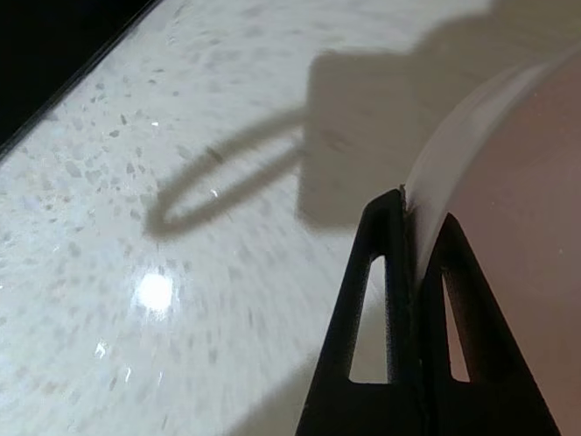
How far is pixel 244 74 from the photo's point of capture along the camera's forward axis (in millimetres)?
214

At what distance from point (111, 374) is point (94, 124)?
97 mm

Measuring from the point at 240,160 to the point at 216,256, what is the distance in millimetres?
38

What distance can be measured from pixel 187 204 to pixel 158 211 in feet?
0.04

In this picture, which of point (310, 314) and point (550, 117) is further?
point (310, 314)

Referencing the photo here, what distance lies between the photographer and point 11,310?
0.23 metres

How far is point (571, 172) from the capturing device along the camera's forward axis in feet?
0.54

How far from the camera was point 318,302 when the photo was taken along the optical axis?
22.7cm

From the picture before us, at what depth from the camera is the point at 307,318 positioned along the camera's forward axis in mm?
227

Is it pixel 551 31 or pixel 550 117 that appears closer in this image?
pixel 550 117

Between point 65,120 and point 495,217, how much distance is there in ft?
0.51

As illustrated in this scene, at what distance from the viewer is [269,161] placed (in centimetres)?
21.9

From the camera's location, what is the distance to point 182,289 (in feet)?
0.74

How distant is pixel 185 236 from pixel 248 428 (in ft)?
0.27

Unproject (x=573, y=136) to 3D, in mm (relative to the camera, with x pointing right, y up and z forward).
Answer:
(84, 24, 161)

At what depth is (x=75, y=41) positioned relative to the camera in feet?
0.69

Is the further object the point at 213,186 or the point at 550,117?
the point at 213,186

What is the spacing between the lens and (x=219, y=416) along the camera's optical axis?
23.3cm

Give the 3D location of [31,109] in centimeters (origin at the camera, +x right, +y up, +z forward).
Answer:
(-9.2, 3.9, 21.4)

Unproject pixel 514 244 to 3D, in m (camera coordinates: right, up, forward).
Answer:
(0.069, -0.008, 0.168)

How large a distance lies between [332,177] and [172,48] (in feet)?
0.24
